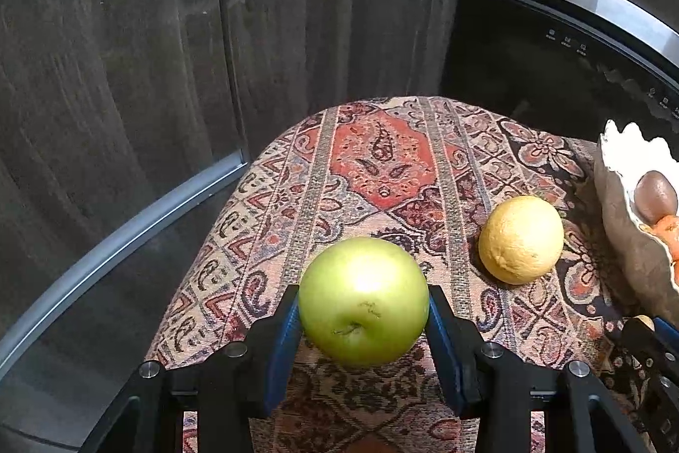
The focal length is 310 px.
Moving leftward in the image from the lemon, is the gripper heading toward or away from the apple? toward
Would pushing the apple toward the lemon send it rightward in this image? yes
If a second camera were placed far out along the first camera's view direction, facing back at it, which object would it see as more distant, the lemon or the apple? the apple
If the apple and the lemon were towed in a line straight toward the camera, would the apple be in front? yes
